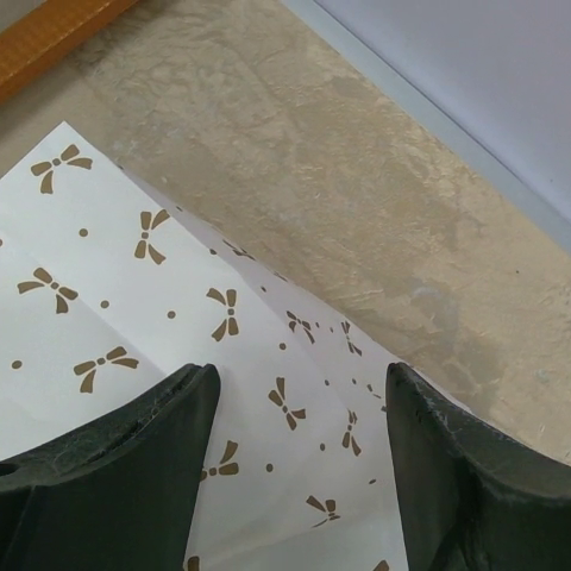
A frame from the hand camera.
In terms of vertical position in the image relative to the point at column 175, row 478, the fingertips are further up.
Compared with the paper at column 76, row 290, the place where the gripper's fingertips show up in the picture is lower.
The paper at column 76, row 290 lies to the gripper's left.
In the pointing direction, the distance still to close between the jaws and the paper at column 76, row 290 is 0.020 m.
